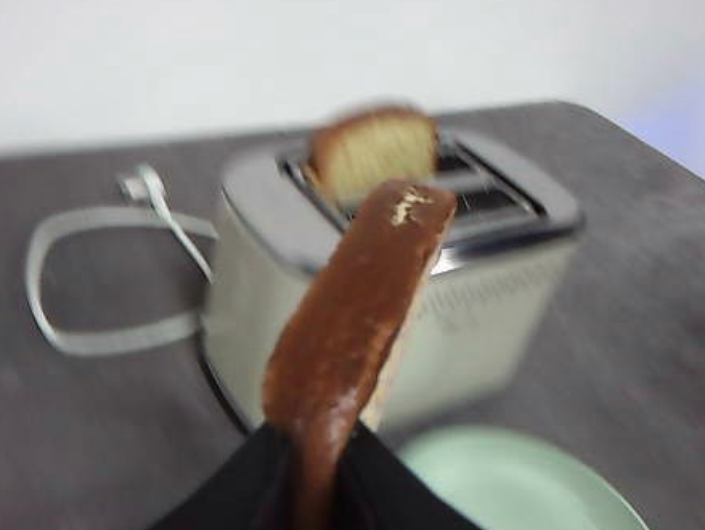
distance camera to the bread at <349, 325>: 12 centimetres
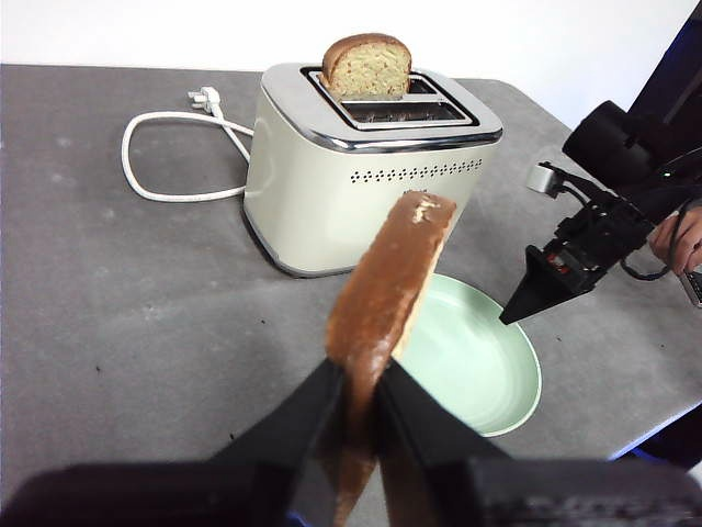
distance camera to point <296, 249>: 51 centimetres
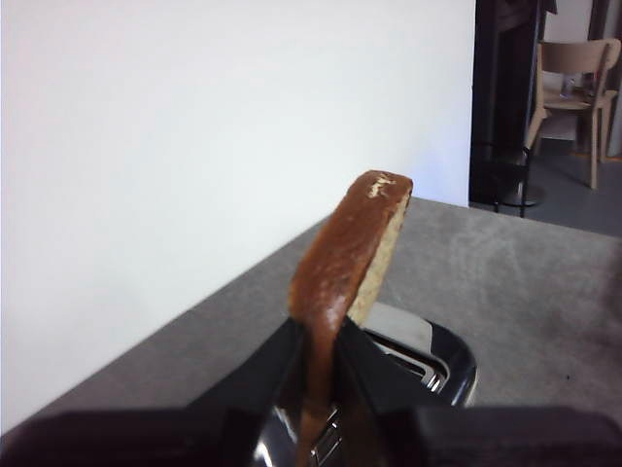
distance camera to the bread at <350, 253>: 12 centimetres
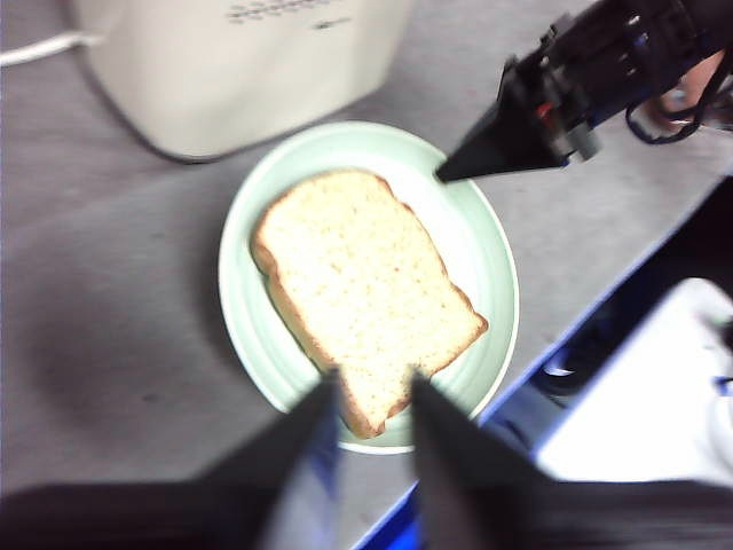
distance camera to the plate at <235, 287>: 30 centimetres
